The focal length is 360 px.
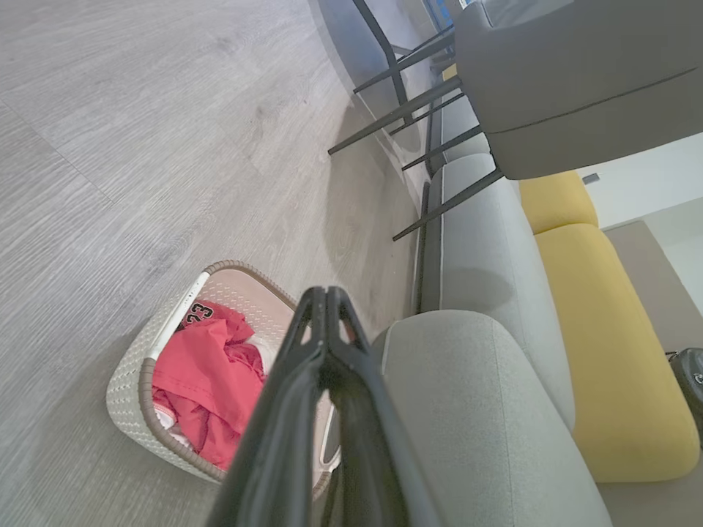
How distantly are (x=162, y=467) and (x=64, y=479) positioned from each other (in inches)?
4.36

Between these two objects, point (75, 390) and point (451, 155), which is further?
point (451, 155)

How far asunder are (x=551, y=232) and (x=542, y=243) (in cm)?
8.9

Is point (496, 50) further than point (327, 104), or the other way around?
point (327, 104)

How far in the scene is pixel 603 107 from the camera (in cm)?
82.3

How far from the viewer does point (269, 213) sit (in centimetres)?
76.0

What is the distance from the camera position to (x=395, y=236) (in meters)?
1.258

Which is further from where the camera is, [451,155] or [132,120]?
[451,155]

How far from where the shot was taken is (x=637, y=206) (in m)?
2.313

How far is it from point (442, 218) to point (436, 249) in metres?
0.172

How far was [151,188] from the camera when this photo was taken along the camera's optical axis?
21.48 inches

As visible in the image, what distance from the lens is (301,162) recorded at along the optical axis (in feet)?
3.025

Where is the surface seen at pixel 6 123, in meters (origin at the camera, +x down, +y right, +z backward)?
(-0.175, -0.430, -0.404)

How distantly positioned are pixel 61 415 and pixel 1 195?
0.262m

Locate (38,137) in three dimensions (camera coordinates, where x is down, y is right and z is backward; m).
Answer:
(-0.164, -0.409, -0.430)

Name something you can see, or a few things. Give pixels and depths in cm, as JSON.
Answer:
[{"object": "basket", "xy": [124, 391], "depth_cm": 35.4}]

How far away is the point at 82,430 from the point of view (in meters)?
0.387

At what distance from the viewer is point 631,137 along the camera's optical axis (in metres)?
0.864
